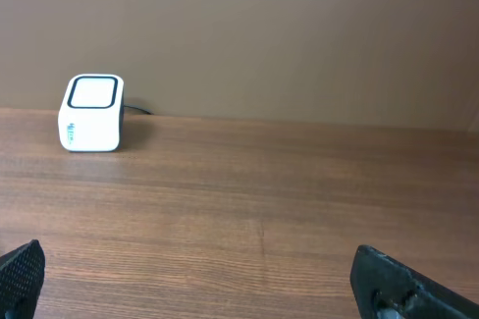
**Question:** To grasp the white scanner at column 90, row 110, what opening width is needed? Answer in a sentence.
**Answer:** Measured across, the white scanner at column 90, row 110 comes to 3.6 inches.

